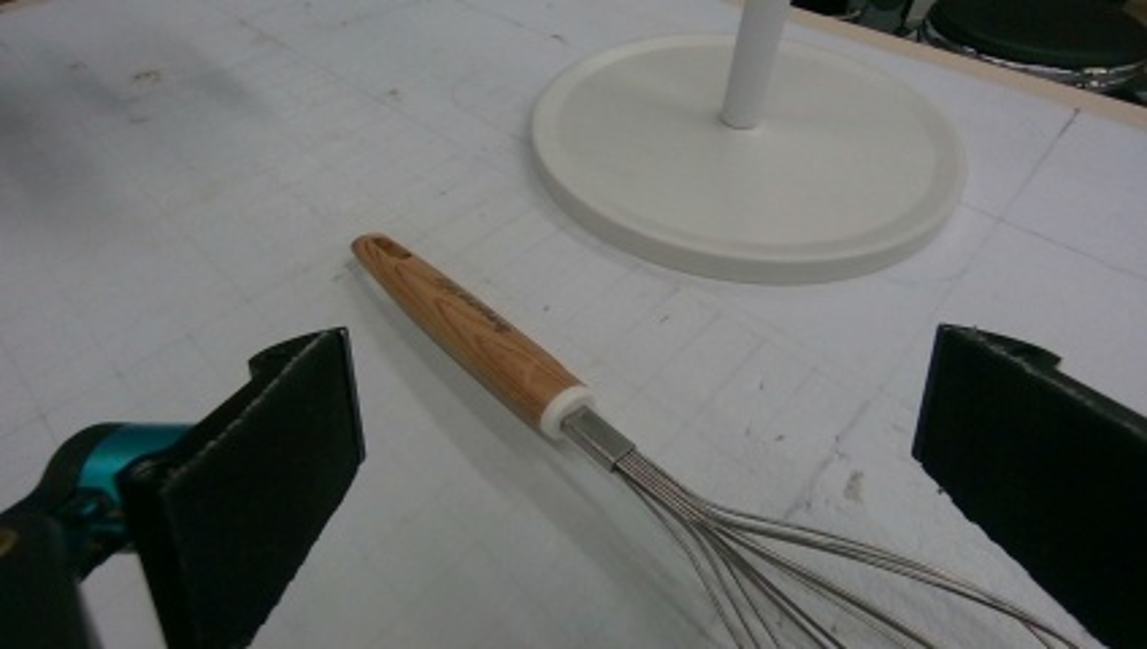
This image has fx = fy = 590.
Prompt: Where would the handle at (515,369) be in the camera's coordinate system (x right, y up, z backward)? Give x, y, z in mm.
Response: (-17, -13, -175)

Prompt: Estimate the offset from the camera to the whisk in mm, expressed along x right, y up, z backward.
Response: (43, -60, -164)

